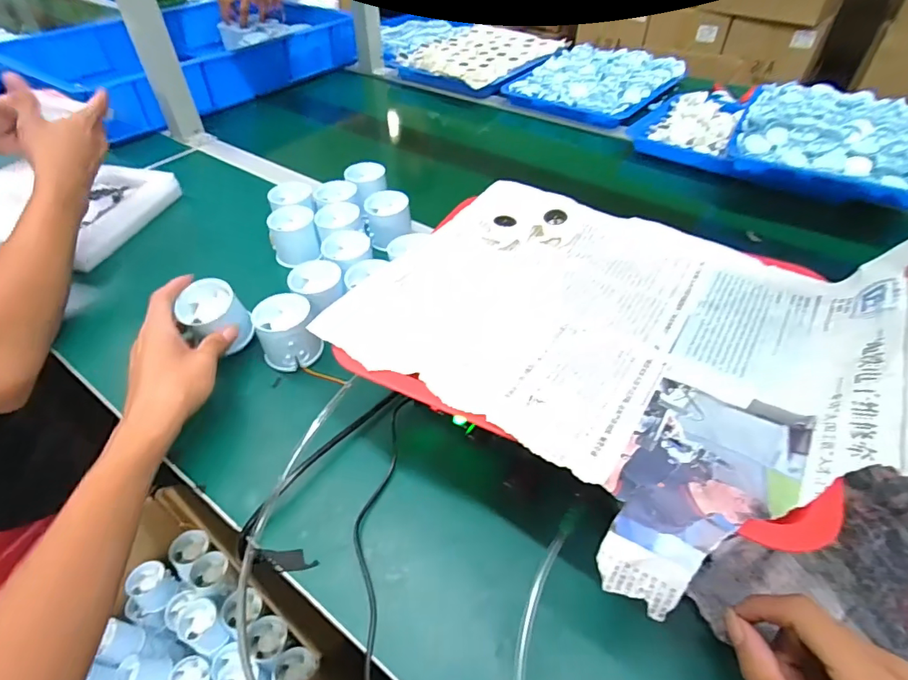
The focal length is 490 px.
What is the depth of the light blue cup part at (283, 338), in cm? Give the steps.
Edge pixels: (271, 295), (297, 370)
Actual size ≈ 7.4 cm
Apparent size = sqrt((297 - 271)^2 + (370 - 295)^2) = 79 px
Depth = focal length * actual size / apparent size = 490 * 7.4 / 79 = 45.9 cm
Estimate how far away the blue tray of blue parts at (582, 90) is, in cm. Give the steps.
Edge pixels: (501, 94), (686, 65)
Actual size ≈ 35.8 cm
Apparent size = sqrt((686 - 501)^2 + (94 - 65)^2) = 187 px
Depth = focal length * actual size / apparent size = 490 * 35.8 / 187 = 93.8 cm
